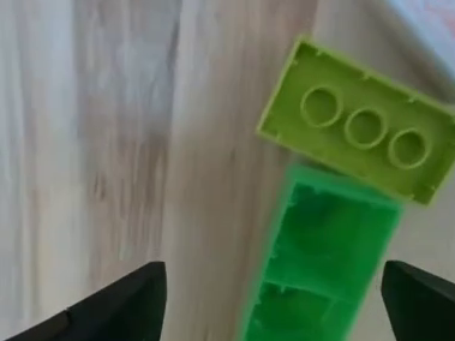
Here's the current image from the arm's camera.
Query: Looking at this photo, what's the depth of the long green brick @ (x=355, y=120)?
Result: Its depth is about 12.1 centimetres.
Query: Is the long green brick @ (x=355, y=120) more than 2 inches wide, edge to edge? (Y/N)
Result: N
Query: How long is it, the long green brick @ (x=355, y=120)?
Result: Somewhere around 6.1 centimetres.
